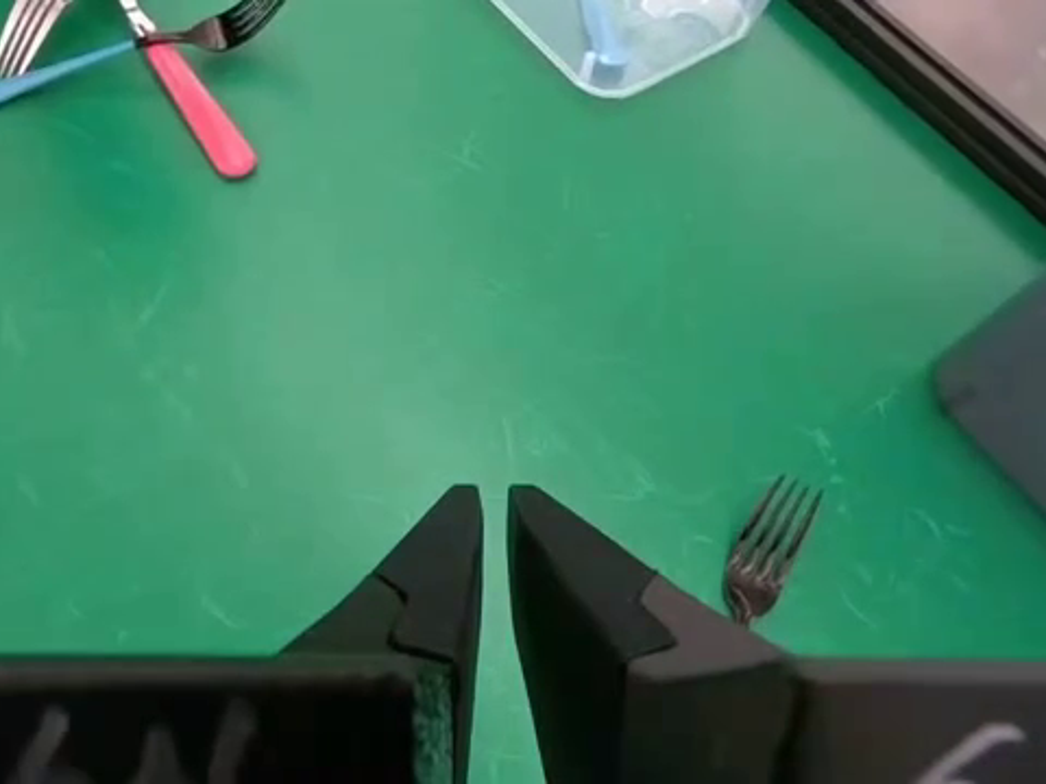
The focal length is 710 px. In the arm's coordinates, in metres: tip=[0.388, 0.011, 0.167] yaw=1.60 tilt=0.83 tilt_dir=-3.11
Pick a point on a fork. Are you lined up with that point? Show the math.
Fork: pixel (779, 523)
Where the gripper would land if lowered straight down: (459, 650)
Error right in the picture ≈ 0.128 m
Error up in the picture ≈ 0.049 m
Picture right, in the arm's axes = (cos(yaw), sin(yaw)) = (cos(1.60), sin(1.60)) = (-0.029, 1.000)
Picture up, in the arm's axes = (-sin(yaw), cos(yaw)) = (-1.000, -0.029)
Move = error right × picture right + error up × picture up = 0.128 × (-0.029, 1.000) + 0.049 × (-1.000, -0.029) = (-0.053, 0.127) m
New position = tip + move = (0.388, 0.011) + (-0.053, 0.127) = (0.335, 0.138) m
Length of the move = √((-0.053)² + 0.127²) = 0.138 m
Lined up (within 0.02 m)? 0.138 ≥ 0.02, so no
